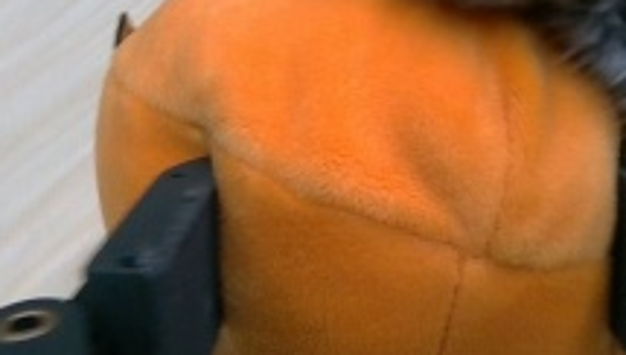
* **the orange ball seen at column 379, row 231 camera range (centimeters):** 7.6
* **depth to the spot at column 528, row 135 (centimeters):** 8.6
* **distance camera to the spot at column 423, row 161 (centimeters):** 7.5
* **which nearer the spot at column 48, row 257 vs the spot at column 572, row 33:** spot at column 572, row 33
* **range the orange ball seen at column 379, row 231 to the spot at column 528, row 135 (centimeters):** 2.7
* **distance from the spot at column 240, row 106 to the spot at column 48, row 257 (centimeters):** 15.3
